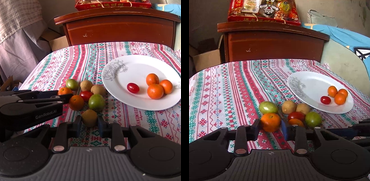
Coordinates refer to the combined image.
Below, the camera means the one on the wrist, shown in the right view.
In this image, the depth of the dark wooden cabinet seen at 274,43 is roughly three hundred thirty-six millimetres.
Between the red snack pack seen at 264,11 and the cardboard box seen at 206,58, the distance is three hundred fifty-eight millimetres.
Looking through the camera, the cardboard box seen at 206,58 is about three hundred forty millimetres away.
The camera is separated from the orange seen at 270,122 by one hundred fifty millimetres.
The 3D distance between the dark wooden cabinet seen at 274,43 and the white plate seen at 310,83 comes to one hundred eighty-four millimetres.
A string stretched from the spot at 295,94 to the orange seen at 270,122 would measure one hundred one millimetres.
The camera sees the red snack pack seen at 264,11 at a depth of four hundred five millimetres.
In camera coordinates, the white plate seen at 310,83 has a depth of three hundred nine millimetres.
